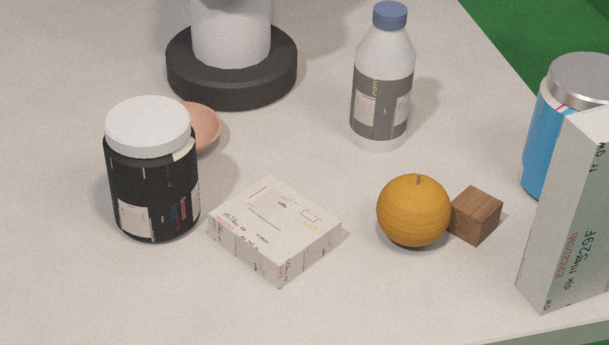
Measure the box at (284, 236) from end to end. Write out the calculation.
Real span ≈ 8.8 cm
Endpoints: (234, 197), (317, 261)
Span in the image = √((317 - 234)² + (261 - 197)²) = 105 px
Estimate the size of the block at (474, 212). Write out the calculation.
Real span ≈ 4.4 cm
Endpoints: (461, 238), (485, 193)
Span in the image = √((485 - 461)² + (238 - 193)²) = 51 px
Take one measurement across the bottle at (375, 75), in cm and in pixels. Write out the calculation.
Real span ≈ 5.3 cm
Endpoints: (354, 73), (412, 80)
Span in the image = √((412 - 354)² + (80 - 73)²) = 58 px
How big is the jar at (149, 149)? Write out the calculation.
Real span ≈ 11.8 cm
Endpoints: (145, 96), (158, 240)
Span in the image = √((158 - 145)² + (240 - 96)²) = 145 px
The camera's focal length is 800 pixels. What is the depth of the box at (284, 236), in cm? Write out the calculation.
Distance from the camera = focal length × real span / span in the image = 800 × 8.8 / 105 = 67.0 cm
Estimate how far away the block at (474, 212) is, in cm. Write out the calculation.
Distance from the camera = focal length × real span / span in the image = 800 × 4.4 / 51 = 69.0 cm
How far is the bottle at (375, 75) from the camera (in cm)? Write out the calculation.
Distance from the camera = focal length × real span / span in the image = 800 × 5.3 / 58 = 73.1 cm
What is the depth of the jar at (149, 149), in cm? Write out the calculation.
Distance from the camera = focal length × real span / span in the image = 800 × 11.8 / 145 = 65.1 cm
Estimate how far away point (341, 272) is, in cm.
64.9
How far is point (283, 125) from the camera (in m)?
0.80
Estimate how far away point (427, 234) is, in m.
0.64
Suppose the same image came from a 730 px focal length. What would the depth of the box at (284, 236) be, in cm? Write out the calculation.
Distance from the camera = focal length × real span / span in the image = 730 × 8.8 / 105 = 61.2 cm
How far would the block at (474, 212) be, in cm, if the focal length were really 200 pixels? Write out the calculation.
Distance from the camera = focal length × real span / span in the image = 200 × 4.4 / 51 = 17.3 cm
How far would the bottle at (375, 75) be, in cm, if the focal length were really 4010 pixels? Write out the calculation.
Distance from the camera = focal length × real span / span in the image = 4010 × 5.3 / 58 = 366.4 cm
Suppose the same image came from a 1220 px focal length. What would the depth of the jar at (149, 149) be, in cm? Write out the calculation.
Distance from the camera = focal length × real span / span in the image = 1220 × 11.8 / 145 = 99.3 cm
